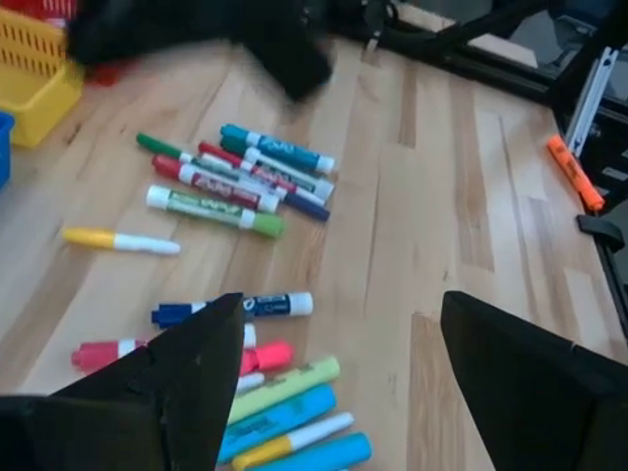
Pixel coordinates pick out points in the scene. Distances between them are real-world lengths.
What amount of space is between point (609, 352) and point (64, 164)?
0.538 m

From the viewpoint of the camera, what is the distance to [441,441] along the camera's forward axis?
0.315 meters

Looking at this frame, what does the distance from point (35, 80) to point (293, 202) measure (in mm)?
283

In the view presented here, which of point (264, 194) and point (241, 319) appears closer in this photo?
point (241, 319)

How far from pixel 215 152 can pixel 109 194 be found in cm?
10.6

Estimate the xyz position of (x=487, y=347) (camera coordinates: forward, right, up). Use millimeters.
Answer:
(86, 35, -23)

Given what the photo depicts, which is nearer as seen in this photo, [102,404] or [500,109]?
[102,404]

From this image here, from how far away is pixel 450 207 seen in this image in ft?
1.555

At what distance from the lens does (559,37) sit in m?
2.292

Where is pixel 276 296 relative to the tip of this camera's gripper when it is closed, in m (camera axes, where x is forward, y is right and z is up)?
(0.224, -0.038, -0.028)

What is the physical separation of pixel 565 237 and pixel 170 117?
465 millimetres

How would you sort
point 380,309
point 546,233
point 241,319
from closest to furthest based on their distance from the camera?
point 241,319, point 380,309, point 546,233

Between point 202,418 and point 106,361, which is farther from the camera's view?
point 106,361

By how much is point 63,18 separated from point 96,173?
238 millimetres

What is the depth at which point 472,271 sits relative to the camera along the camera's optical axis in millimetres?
426

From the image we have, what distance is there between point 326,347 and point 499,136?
41.6cm

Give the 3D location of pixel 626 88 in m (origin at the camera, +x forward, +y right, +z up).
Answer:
(2.765, 2.031, 0.958)

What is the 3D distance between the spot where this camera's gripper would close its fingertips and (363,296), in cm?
26.8

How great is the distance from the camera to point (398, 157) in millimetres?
500

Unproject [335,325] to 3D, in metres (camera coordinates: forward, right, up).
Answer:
(0.349, 0.018, -0.074)

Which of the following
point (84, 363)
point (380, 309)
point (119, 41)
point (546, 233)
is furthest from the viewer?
point (546, 233)

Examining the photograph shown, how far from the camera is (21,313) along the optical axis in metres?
0.289

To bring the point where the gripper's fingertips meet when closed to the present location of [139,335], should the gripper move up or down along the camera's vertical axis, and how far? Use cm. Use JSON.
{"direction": "down", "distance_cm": 5.2}

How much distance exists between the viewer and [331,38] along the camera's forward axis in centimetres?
62.6

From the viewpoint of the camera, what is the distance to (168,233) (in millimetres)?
358

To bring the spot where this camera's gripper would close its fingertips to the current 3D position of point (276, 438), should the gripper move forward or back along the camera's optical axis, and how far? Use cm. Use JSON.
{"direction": "forward", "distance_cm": 16.7}

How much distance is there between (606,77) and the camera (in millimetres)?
600
